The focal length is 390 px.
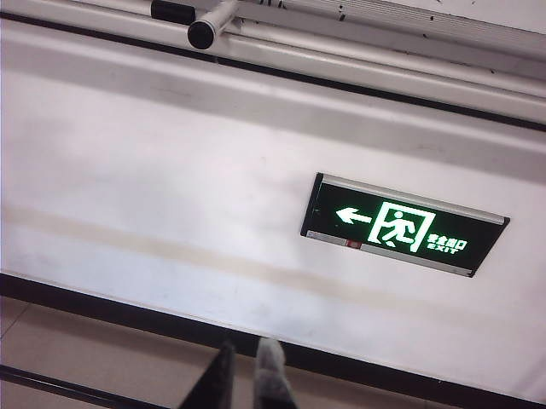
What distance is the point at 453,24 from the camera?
30.7cm

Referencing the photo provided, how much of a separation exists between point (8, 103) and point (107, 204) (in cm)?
27.7

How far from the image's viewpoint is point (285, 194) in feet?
2.606

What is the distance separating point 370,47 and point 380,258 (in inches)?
24.39

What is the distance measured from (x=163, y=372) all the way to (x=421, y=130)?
3.042ft

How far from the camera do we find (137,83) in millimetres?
710

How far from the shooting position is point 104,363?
1.091m

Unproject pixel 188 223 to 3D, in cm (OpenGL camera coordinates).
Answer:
(-20.5, -4.7, -88.4)

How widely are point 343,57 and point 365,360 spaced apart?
0.980 metres

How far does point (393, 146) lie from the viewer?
0.698m

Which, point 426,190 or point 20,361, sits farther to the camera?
point 20,361

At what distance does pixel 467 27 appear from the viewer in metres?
0.307

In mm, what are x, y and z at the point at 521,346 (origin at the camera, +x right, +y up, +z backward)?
(600, -353, -957)

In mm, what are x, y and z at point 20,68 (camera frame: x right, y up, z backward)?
(-485, 254, -731)

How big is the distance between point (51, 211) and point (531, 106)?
0.983m

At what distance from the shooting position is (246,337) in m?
1.103

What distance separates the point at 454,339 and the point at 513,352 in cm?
15.2

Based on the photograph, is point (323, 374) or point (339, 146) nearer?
point (339, 146)

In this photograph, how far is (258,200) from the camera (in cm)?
81.4

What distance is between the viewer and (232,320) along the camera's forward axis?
1071 mm

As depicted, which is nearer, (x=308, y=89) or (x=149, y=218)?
(x=308, y=89)
